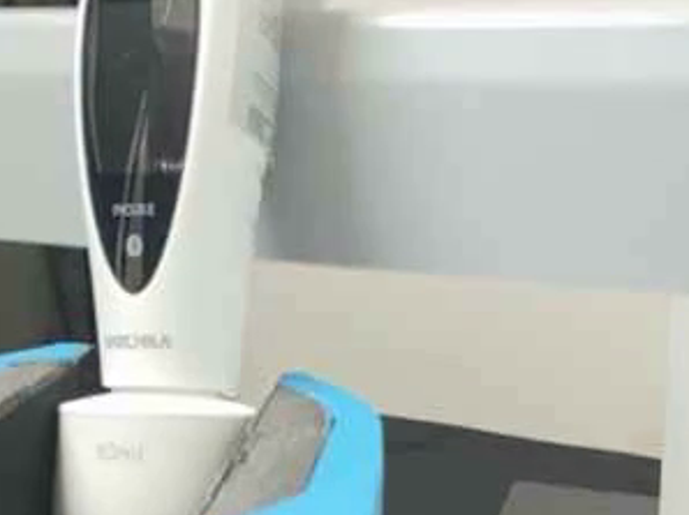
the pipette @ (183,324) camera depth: 130 mm
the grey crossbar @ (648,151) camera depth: 181 mm
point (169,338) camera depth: 130 mm
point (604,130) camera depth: 184 mm
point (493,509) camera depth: 916 mm
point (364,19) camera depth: 202 mm
